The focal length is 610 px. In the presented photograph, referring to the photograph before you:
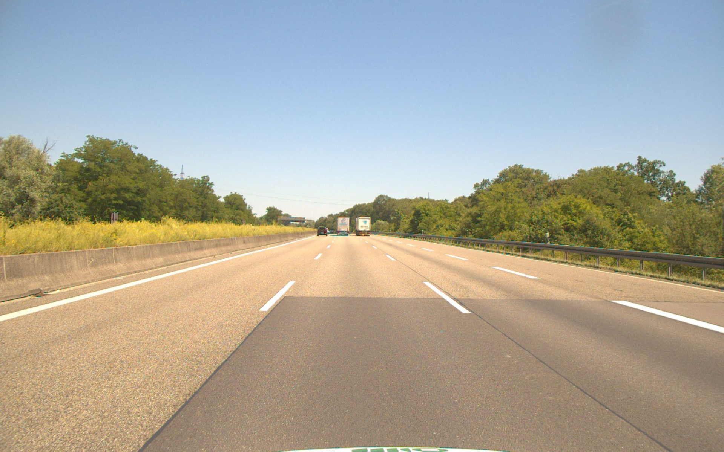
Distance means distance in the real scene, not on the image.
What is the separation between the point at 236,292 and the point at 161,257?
9588 mm

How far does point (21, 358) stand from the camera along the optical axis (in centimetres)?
688

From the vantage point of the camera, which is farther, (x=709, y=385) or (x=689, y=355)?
(x=689, y=355)

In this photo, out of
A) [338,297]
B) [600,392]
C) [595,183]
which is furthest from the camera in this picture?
[595,183]

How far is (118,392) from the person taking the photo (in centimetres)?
555

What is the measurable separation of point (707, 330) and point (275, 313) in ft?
22.9

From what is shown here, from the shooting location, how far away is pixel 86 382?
592 cm

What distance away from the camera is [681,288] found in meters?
16.5

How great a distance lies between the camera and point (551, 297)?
13.9 meters

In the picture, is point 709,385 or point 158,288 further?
point 158,288

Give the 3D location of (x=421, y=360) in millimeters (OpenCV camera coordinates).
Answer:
(623, 1532, 7066)

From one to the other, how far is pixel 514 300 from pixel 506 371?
6.74m

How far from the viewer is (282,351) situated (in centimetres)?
748

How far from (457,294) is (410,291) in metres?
1.25

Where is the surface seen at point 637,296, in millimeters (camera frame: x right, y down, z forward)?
(6329, 1660, 14321)

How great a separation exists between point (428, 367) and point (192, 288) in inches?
373

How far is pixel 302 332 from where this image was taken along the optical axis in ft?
28.7

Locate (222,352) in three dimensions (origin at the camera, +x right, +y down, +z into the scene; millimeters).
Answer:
(-1731, 1485, 7260)

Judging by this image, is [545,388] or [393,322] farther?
[393,322]

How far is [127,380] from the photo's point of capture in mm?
5936

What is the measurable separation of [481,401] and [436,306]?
6.65m

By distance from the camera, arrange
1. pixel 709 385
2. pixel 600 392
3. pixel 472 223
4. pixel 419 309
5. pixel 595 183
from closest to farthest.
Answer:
pixel 600 392, pixel 709 385, pixel 419 309, pixel 472 223, pixel 595 183

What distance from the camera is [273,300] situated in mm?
12535
